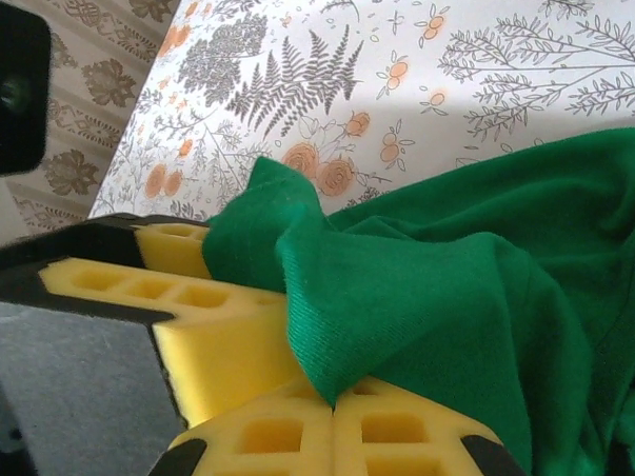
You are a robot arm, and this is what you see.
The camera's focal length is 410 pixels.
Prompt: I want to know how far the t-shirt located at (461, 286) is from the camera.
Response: 10.1 cm

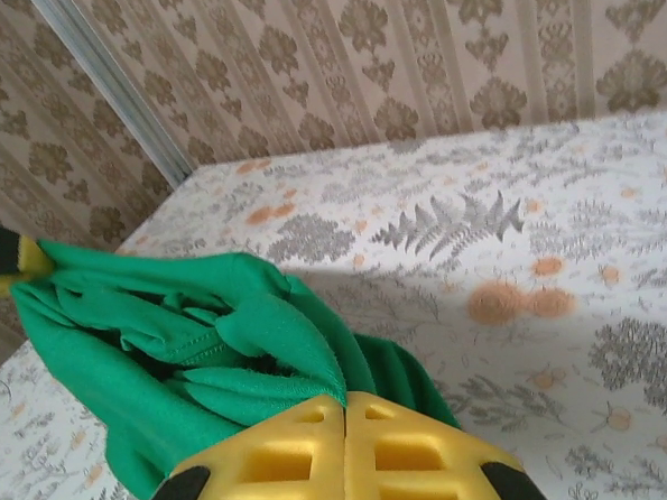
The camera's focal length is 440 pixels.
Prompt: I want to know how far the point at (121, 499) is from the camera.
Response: 36.1 cm

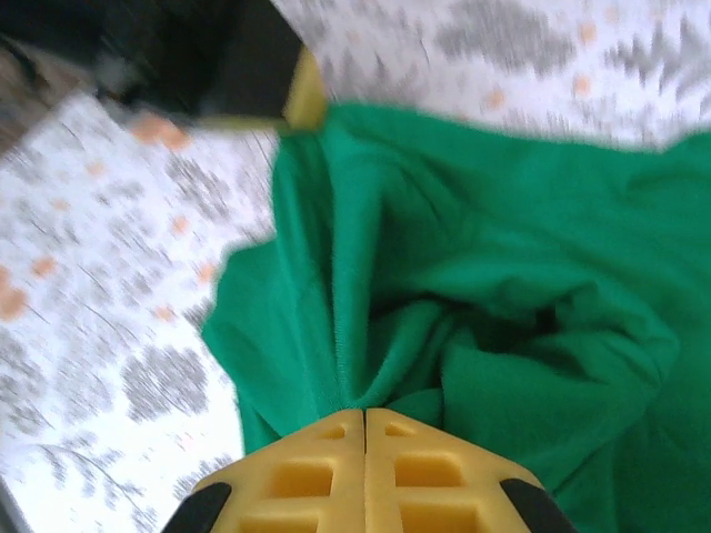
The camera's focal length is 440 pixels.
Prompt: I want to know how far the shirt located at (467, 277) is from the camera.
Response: 19.5 cm

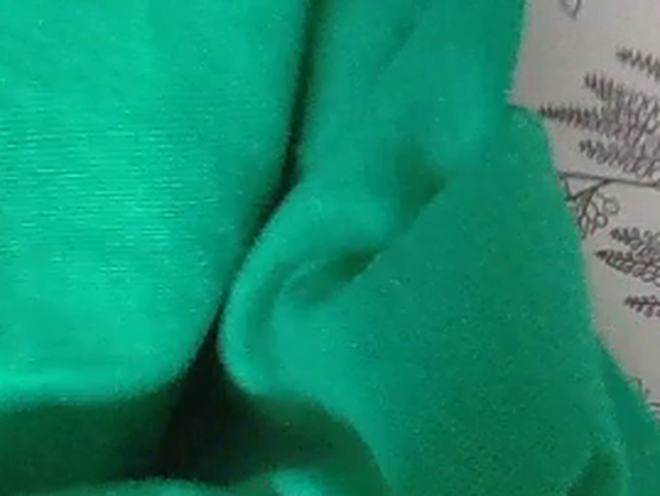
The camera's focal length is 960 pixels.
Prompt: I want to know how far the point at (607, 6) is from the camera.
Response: 13.1 cm

